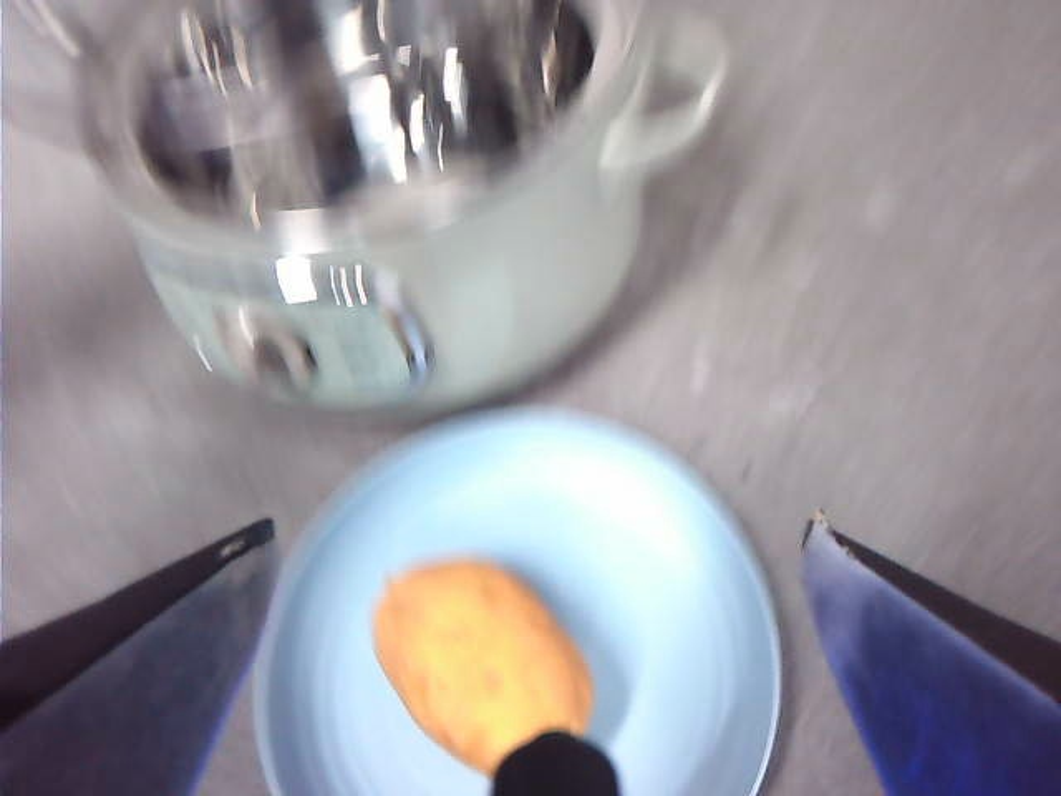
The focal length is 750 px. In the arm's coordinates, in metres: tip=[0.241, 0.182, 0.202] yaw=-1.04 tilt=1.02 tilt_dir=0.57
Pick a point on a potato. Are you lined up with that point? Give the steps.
Potato: at (476, 655)
Going straight down, the gripper lands at: (564, 738)
Offset right in the picture ≈ -0.030 m
Offset up in the picture ≈ 0.024 m
Picture right, in the arm's axes = (cos(yaw), sin(yaw)) = (cos(-1.04), sin(-1.04)) = (0.506, -0.862)
Picture up, in the arm's axes = (-sin(yaw), cos(yaw)) = (0.862, 0.506)
Move = offset right × picture right + offset up × picture up = -0.030 × (0.506, -0.862) + 0.024 × (0.862, 0.506) = (0.006, 0.038) m
Goal = tip + move = (0.241, 0.182) + (0.006, 0.038) = (0.247, 0.220) m
Length of the move = √(0.006² + 0.038²) = 0.038 m
Lined up (within 0.02 m)? 0.038 ≥ 0.02, so no
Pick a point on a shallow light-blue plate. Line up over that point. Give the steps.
Shallow light-blue plate: at (642, 564)
Going straight down, the gripper lands at: (564, 738)
Offset right in the picture ≈ 0.033 m
Offset up in the picture ≈ 0.077 m
Picture right, in the arm's axes = (cos(yaw), sin(yaw)) = (cos(-1.04), sin(-1.04)) = (0.506, -0.862)
Picture up, in the arm's axes = (-sin(yaw), cos(yaw)) = (0.862, 0.506)
Move = offset right × picture right + offset up × picture up = 0.033 × (0.506, -0.862) + 0.077 × (0.862, 0.506) = (0.083, 0.011) m
Goal = tip + move = (0.241, 0.182) + (0.083, 0.011) = (0.324, 0.193) m
Length of the move = √(0.083² + 0.011²) = 0.084 m
Lined up before moving (within 0.02 m)? 0.084 ≥ 0.02, so no
